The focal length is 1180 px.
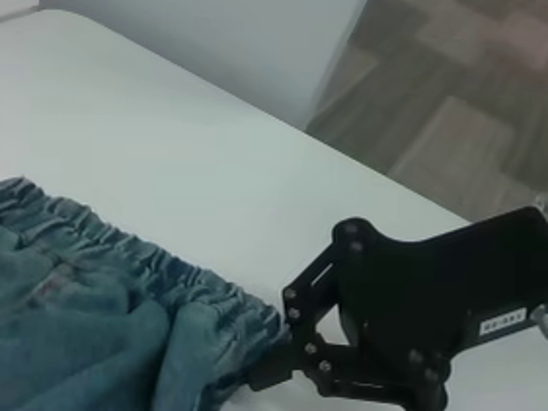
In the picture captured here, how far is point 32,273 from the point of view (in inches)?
20.12

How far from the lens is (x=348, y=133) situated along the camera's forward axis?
2.63m

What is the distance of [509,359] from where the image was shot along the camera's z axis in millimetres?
641

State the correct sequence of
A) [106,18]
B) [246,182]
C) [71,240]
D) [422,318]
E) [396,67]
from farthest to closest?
[396,67], [106,18], [246,182], [71,240], [422,318]

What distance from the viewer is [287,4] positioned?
0.81 metres

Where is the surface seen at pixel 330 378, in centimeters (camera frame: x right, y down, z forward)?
(2.2, 6.7, 46.4)

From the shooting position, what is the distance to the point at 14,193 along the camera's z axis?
565 mm

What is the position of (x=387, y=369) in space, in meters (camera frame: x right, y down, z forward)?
(0.042, 0.061, 0.452)

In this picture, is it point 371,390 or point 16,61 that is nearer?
point 371,390

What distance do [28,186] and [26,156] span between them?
1.82 inches

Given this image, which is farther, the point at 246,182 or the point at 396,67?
the point at 396,67

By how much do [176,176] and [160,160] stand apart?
0.02m

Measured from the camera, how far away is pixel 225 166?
2.309 ft

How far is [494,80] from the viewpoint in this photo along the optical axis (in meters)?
3.44

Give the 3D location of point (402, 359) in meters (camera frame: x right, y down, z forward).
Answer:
(0.048, 0.057, 0.445)

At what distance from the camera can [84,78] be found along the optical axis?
0.74 metres

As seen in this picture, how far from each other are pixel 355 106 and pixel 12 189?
7.451 feet

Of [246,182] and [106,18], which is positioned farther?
[106,18]

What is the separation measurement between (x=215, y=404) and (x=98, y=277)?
0.08 meters

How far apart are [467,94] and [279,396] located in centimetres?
278.7

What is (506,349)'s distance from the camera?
64.8 cm

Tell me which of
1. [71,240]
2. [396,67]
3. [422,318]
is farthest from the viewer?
[396,67]

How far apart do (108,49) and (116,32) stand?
0.04 meters
